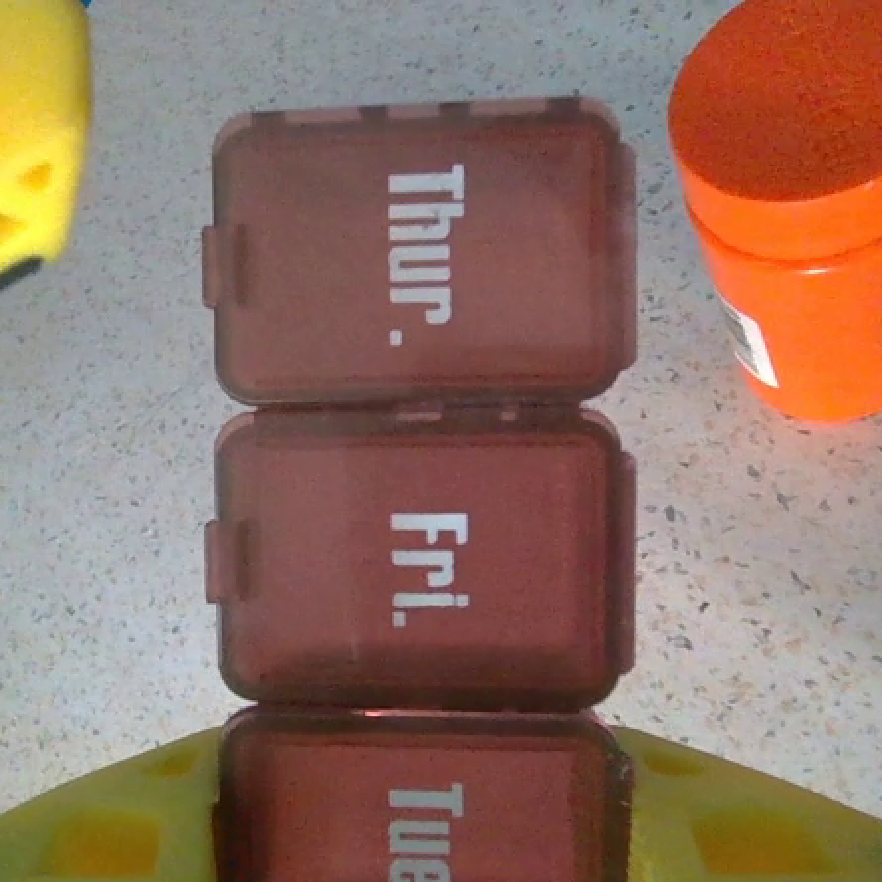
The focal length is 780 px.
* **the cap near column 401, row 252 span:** 0.04 m
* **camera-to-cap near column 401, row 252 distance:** 0.07 m
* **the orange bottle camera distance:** 0.13 m
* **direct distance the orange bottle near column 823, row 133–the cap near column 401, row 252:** 0.10 m
